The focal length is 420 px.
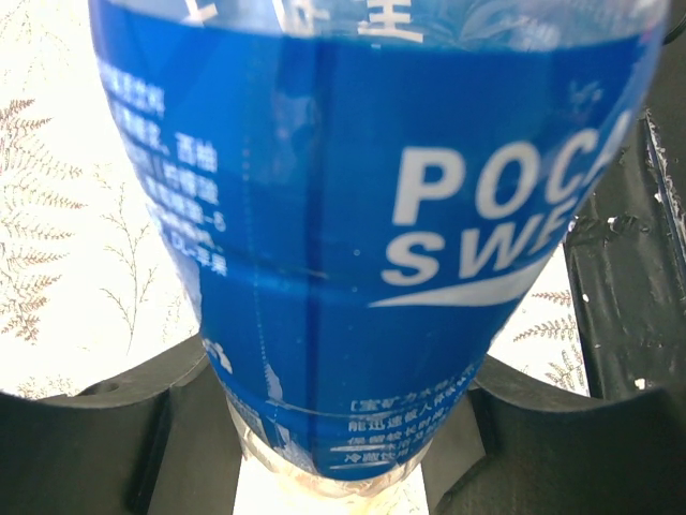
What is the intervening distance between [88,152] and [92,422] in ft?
0.832

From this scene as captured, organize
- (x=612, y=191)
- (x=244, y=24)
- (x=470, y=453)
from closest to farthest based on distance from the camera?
(x=244, y=24), (x=470, y=453), (x=612, y=191)

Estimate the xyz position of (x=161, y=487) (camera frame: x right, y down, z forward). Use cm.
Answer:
(-2.9, 3.7, 6.9)

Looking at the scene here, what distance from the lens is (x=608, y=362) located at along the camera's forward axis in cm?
22.7

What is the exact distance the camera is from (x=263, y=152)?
4.2 centimetres

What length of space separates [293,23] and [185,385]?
0.065 metres

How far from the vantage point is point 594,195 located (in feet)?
0.830

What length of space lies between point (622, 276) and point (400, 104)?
0.845ft

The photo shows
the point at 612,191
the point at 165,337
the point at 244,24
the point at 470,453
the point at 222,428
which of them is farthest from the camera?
the point at 612,191

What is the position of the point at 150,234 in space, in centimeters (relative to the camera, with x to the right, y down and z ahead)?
(-10.7, -1.6, 24.3)

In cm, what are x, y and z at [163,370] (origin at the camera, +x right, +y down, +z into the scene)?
(-3.5, 2.2, 8.5)

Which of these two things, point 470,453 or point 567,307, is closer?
point 470,453

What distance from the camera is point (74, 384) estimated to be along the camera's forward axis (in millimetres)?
221

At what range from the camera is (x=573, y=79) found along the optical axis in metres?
0.041

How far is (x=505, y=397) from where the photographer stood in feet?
0.229

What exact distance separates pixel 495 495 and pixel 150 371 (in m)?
0.068

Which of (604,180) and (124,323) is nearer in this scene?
(124,323)

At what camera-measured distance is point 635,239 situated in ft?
0.805

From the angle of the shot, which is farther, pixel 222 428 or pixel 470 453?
pixel 222 428

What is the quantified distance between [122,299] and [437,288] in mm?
225

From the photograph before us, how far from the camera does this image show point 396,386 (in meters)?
0.061

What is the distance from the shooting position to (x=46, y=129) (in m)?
0.260

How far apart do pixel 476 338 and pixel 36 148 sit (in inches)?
11.60
